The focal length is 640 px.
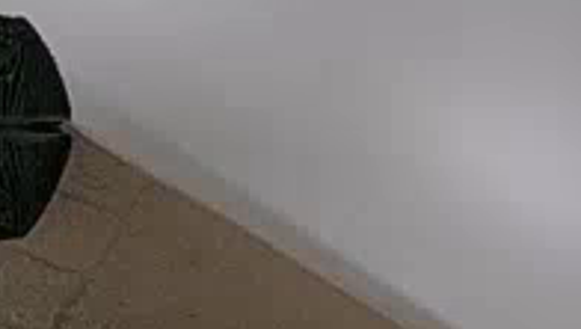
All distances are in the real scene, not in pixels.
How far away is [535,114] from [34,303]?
28.3 cm

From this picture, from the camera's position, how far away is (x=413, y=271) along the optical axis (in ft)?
1.028

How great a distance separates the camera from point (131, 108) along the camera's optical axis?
0.273m

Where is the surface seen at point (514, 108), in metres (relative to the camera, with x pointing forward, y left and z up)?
(0.367, -0.128, 0.033)

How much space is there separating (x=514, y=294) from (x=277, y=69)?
16.8cm

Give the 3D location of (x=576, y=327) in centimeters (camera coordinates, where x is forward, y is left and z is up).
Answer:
(34.8, -15.3, -8.7)

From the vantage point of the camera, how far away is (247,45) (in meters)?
0.304

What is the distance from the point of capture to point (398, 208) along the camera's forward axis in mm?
319

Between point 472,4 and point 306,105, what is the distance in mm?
134

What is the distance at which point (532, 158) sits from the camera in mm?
363

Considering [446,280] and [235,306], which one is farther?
[446,280]

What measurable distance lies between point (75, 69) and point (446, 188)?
0.624 ft

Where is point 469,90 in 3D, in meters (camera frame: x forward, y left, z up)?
(0.356, -0.099, 0.042)

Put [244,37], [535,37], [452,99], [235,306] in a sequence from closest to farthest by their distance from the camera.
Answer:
1. [235,306]
2. [244,37]
3. [452,99]
4. [535,37]

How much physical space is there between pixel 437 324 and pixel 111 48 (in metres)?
0.198

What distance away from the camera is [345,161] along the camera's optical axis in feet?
1.023

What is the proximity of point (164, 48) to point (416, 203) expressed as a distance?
0.144m

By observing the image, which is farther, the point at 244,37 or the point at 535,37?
the point at 535,37

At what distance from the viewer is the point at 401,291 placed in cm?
30.8

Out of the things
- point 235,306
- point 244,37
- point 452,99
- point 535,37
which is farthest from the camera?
point 535,37

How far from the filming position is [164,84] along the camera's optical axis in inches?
11.10

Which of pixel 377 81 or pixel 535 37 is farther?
pixel 535 37

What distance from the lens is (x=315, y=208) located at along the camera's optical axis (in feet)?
0.982
